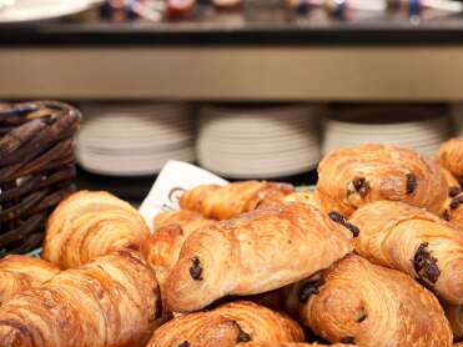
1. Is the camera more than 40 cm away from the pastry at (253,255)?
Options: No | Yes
Yes
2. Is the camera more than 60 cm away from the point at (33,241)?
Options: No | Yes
Yes
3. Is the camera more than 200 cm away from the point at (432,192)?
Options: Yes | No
No
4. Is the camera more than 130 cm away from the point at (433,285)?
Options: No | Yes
No
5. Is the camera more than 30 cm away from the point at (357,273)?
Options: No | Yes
Yes
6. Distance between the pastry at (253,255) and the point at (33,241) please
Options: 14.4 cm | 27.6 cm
27.6 cm
